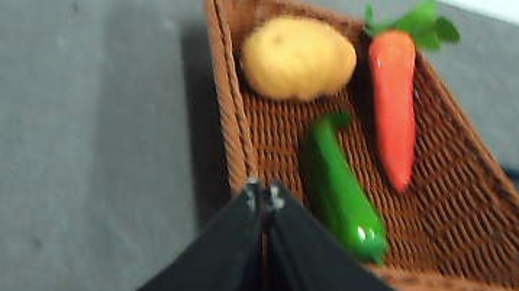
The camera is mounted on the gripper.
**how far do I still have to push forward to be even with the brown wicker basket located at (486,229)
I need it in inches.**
9.0

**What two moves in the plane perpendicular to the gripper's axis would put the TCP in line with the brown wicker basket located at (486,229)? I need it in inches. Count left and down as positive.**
(-5.3, 6.3)

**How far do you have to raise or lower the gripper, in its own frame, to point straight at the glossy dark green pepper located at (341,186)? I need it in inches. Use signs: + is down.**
4.9

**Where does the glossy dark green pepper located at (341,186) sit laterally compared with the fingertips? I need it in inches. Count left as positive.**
-1.8

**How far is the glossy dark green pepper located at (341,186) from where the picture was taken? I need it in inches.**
15.0

